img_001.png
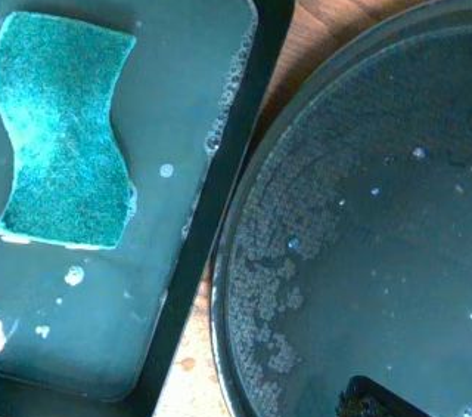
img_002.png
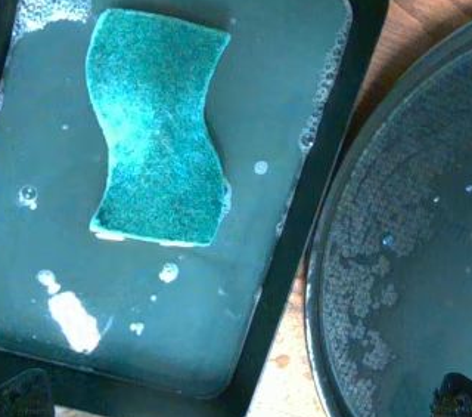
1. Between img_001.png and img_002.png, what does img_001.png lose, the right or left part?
left
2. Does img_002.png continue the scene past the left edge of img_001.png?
yes
